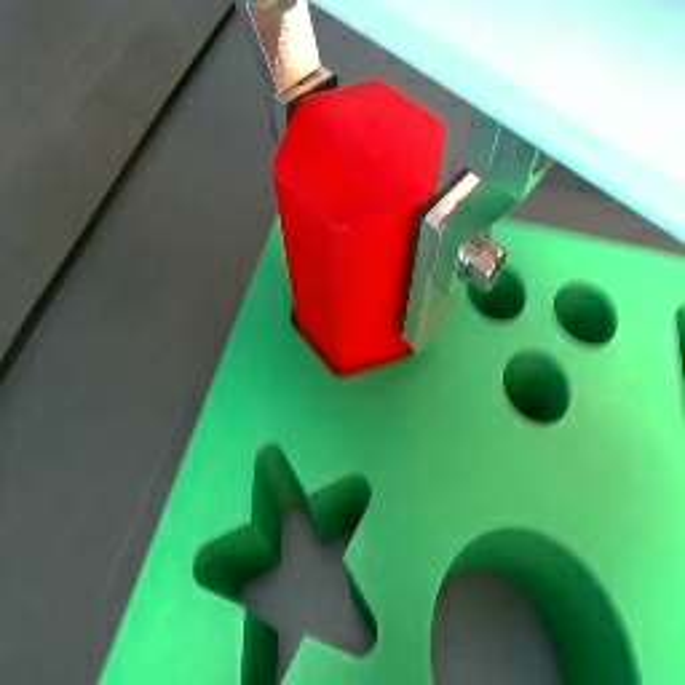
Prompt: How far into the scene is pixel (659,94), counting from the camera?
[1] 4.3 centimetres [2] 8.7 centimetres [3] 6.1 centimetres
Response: [3] 6.1 centimetres

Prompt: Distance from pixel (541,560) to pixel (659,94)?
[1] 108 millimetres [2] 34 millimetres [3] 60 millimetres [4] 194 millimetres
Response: [1] 108 millimetres

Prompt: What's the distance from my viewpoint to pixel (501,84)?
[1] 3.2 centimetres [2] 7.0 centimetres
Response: [2] 7.0 centimetres

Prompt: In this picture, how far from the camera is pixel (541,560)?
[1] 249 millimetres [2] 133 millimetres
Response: [2] 133 millimetres

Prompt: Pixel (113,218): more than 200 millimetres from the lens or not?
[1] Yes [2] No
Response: [1] Yes

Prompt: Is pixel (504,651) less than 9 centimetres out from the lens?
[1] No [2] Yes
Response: [1] No

